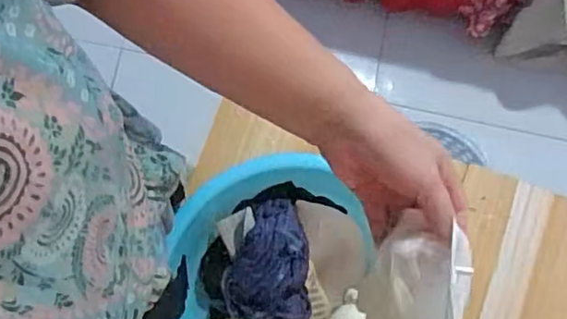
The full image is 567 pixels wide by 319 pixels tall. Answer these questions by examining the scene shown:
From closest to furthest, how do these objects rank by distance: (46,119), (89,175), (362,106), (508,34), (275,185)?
(46,119)
(89,175)
(362,106)
(275,185)
(508,34)

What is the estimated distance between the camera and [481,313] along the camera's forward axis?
2.690 ft

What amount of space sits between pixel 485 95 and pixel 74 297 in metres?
1.273

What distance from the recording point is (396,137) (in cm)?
40.7

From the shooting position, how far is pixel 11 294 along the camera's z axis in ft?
0.950

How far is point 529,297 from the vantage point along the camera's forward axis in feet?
2.749

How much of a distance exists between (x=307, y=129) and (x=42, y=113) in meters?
0.187

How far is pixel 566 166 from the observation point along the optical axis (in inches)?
57.35

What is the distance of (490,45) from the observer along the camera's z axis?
139.7 centimetres

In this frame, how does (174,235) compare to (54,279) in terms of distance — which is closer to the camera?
(54,279)

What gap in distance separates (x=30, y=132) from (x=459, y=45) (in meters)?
1.274

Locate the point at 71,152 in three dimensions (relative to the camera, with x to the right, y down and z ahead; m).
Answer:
(-0.106, -0.004, 0.300)

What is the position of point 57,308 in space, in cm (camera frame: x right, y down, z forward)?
(-12.0, 7.9, 32.0)

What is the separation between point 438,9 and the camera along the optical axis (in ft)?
4.479

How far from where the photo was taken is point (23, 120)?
10.74 inches

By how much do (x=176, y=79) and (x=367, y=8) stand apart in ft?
2.458

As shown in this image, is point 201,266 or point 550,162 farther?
point 550,162

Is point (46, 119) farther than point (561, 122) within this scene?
No

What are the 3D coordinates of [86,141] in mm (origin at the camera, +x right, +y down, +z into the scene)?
(-102, -10, 311)

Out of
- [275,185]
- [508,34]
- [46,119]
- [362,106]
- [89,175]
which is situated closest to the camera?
[46,119]

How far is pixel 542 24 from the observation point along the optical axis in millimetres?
1285

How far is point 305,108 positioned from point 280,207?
13.98 inches

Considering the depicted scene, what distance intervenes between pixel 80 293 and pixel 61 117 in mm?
103
